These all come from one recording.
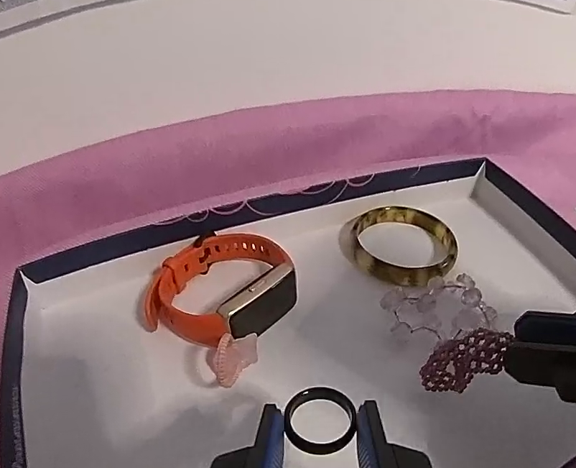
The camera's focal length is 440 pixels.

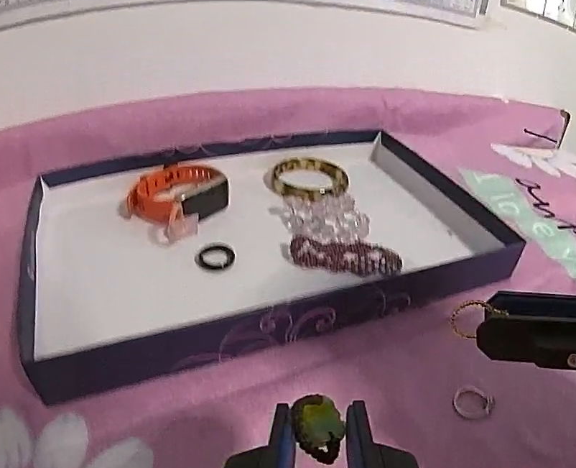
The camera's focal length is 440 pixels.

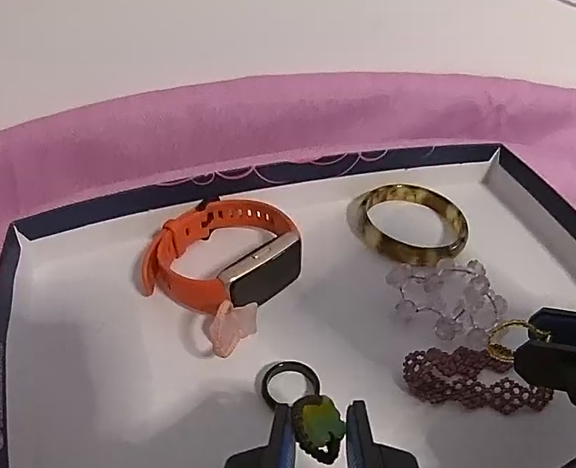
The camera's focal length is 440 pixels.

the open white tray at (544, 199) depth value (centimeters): 24.1
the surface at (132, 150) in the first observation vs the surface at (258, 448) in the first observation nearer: surface at (258, 448) in the first observation
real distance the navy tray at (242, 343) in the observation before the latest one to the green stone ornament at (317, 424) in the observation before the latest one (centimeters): 9.1
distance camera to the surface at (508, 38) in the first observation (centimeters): 35.2
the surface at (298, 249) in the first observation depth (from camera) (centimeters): 24.6
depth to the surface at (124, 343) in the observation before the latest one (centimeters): 17.3
